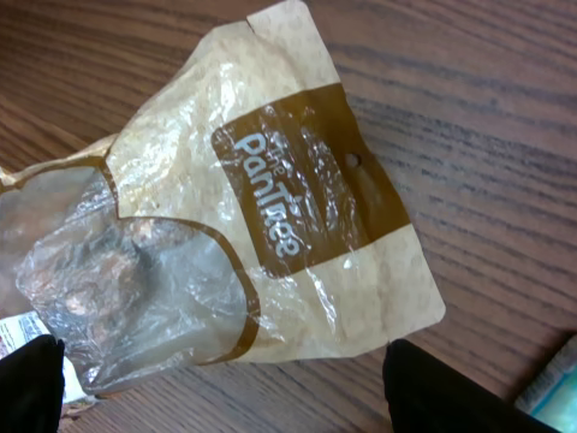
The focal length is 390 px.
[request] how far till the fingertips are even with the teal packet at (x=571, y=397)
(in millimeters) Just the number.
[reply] 27
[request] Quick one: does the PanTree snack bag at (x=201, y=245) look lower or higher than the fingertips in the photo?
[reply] higher
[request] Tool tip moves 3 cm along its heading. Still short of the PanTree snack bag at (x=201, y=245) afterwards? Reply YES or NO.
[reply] YES
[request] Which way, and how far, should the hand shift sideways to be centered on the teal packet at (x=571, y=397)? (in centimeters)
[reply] right: 11.9
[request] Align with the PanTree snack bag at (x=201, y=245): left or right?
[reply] left
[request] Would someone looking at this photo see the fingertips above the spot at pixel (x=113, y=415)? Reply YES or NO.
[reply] YES
